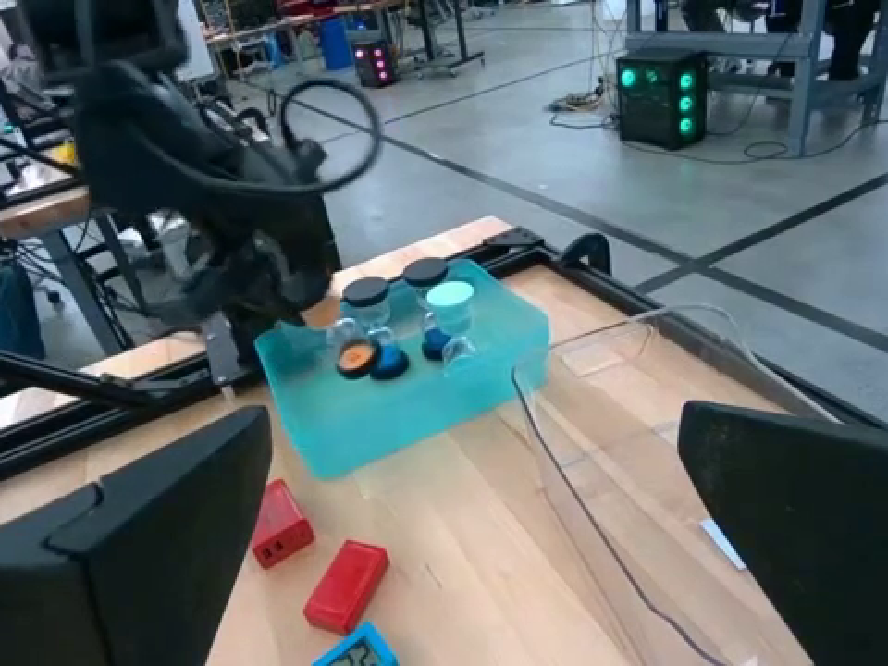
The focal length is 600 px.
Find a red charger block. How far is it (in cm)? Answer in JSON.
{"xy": [348, 583], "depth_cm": 41.4}
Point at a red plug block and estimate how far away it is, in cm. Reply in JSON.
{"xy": [283, 535], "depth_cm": 45.5}
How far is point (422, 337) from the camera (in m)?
0.682
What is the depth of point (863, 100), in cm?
319.4
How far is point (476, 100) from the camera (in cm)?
508.1
